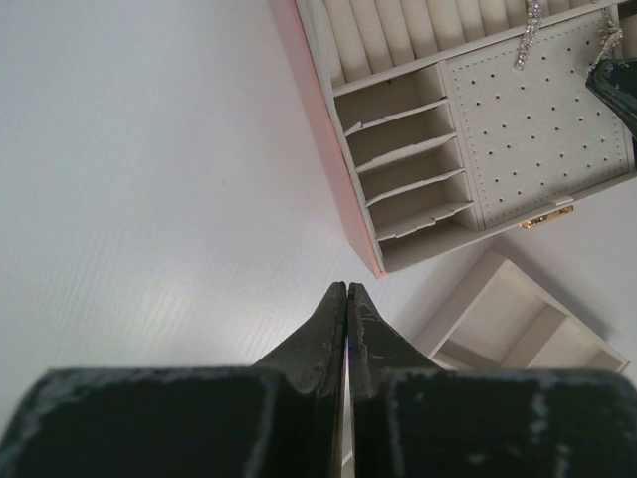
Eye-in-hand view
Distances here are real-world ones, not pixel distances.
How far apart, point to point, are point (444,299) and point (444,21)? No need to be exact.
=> It's about 21 centimeters.
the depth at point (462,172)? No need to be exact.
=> The depth is 24 centimeters.
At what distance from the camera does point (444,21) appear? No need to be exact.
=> Somewhere near 22 centimeters.
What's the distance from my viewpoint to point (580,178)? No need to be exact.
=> Roughly 25 centimeters.
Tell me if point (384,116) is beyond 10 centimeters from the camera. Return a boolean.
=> True
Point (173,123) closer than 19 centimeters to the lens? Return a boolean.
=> False
